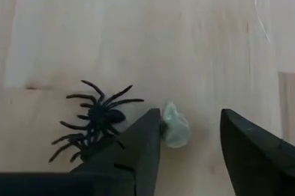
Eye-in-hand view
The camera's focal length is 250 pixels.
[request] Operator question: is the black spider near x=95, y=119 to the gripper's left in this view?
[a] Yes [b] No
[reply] a
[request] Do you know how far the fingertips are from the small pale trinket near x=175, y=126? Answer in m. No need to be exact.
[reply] 0.01m
